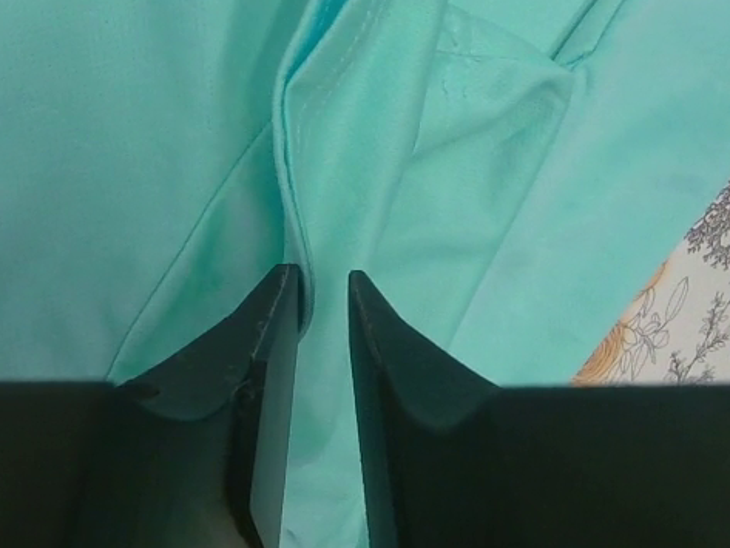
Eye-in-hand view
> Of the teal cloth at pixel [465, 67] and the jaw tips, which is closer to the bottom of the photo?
the jaw tips
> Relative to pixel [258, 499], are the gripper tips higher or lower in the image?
higher
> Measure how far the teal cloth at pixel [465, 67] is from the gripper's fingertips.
~3.2 inches
